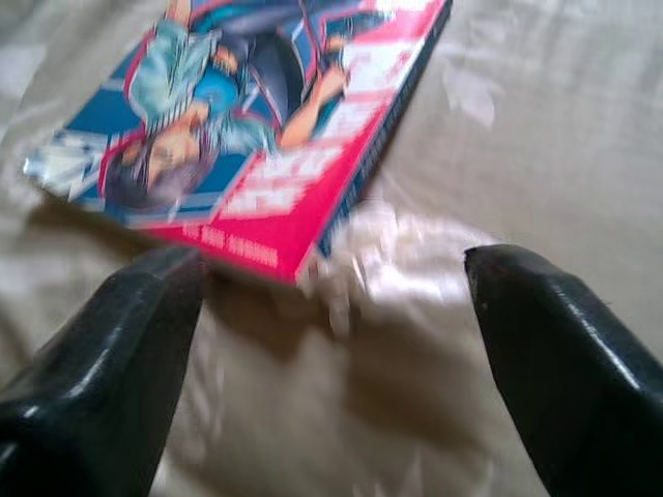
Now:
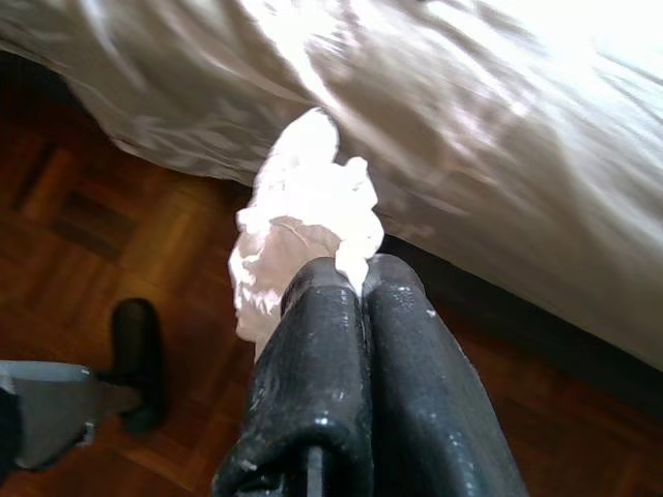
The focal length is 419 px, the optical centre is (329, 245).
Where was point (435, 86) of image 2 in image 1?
out of view
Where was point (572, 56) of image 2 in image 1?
out of view
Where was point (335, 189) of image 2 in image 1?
moved
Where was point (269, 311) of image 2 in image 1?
moved
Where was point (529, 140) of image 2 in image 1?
out of view
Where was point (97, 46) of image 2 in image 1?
out of view
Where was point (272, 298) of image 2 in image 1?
moved
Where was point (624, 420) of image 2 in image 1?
out of view
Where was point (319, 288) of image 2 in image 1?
moved
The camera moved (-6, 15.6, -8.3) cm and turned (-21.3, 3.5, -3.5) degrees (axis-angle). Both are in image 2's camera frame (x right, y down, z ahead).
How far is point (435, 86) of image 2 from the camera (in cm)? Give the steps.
In image 1: out of view, so can't triangulate
Depth ~ 26.6 cm
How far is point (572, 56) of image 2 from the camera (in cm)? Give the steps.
In image 1: out of view, so can't triangulate
Depth ~ 25.5 cm
